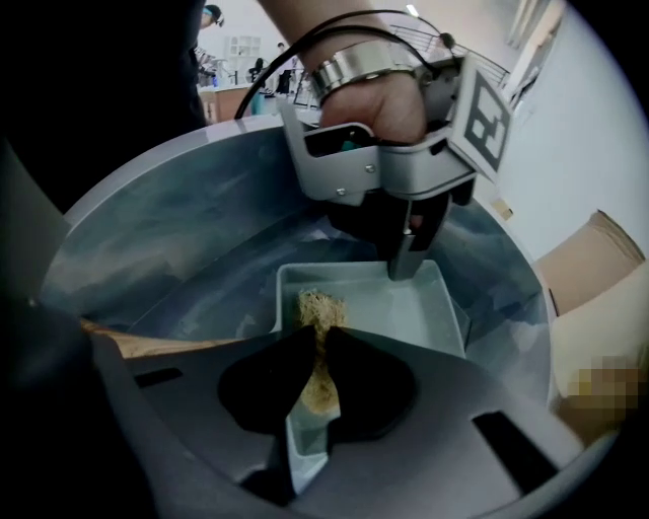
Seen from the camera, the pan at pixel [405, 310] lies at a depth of 17.5 cm.
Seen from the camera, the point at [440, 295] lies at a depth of 16.4 cm.
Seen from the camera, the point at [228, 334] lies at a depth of 12.0 cm.
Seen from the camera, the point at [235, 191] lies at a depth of 11.4 cm.
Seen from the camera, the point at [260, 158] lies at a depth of 10.9 cm.
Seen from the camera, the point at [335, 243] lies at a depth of 19.9 cm.
